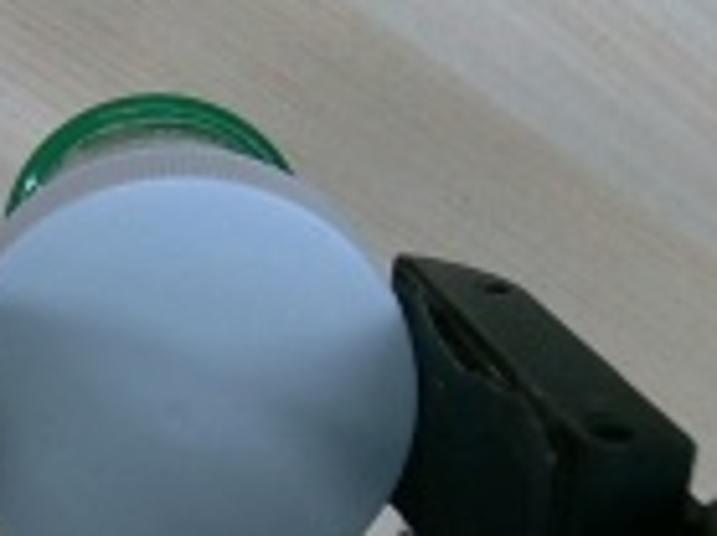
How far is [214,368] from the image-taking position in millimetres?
89

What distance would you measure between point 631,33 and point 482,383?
14.6 centimetres

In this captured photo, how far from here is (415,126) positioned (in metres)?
0.211

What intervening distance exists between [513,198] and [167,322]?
14.0 cm

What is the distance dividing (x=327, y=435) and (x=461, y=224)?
129mm

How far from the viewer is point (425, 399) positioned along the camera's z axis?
0.093m

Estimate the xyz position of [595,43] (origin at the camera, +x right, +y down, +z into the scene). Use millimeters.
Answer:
(40, -40, 216)

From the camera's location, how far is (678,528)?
0.253 feet

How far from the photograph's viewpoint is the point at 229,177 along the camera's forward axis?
0.287 ft

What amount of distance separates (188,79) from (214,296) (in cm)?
11.9

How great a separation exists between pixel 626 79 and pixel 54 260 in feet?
0.507

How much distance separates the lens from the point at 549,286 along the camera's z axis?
0.738ft

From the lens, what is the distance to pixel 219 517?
91mm

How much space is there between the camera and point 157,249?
3.38 inches

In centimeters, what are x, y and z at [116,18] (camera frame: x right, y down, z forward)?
(-4.2, -4.4, 19.4)

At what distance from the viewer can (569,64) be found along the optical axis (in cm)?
21.5

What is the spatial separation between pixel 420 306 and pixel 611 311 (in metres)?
0.140

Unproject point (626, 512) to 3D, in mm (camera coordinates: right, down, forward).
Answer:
(16, 15, 76)
